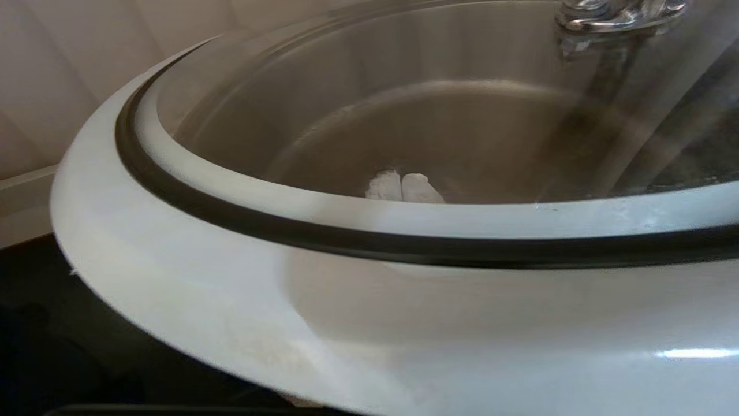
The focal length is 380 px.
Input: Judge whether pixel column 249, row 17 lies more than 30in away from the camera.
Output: no
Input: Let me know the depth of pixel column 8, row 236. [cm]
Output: 35.6
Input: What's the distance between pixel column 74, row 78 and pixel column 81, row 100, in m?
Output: 0.021
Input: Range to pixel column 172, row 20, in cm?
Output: 33.6
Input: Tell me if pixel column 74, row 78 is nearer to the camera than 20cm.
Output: no
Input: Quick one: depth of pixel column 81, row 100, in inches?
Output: 13.7
